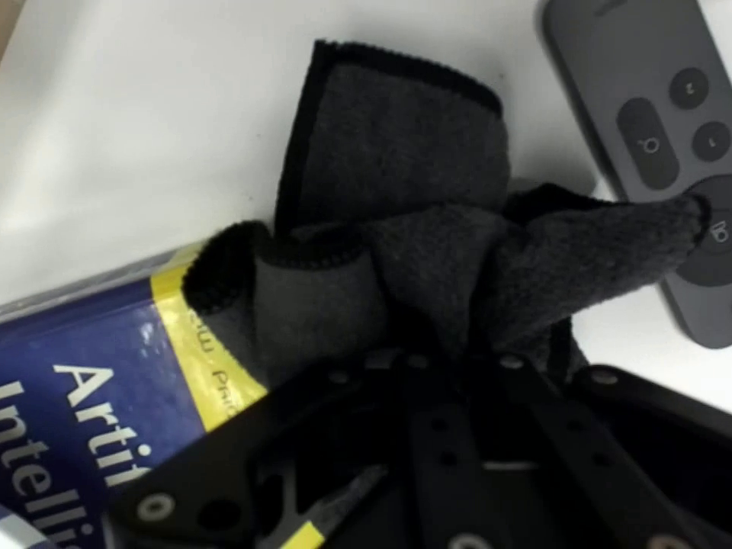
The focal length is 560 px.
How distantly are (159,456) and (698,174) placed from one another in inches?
7.77

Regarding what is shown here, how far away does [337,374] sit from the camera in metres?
0.12

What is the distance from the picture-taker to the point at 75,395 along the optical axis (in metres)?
0.15

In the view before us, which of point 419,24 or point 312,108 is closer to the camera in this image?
point 312,108

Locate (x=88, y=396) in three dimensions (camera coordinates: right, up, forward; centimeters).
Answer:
(-7.8, -3.4, 15.3)

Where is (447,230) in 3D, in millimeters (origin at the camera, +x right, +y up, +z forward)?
(20, 11, 143)

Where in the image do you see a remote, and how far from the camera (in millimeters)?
[681, 153], 198 millimeters

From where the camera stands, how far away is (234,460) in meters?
0.09

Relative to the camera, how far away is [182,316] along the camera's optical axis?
0.491 ft

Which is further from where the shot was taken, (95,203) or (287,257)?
(95,203)

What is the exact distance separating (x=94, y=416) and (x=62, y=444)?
1.3 centimetres

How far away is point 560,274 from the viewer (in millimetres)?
145

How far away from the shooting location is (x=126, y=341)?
15.0 centimetres

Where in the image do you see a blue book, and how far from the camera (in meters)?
[86, 344], 0.150 meters

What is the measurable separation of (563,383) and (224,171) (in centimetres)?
12.4

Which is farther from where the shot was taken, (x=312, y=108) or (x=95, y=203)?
(x=95, y=203)

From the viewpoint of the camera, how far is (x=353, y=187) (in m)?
0.16

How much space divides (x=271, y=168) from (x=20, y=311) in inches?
3.61

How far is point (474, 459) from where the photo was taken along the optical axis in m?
0.09

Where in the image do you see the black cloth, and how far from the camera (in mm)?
(402, 145), 159 mm
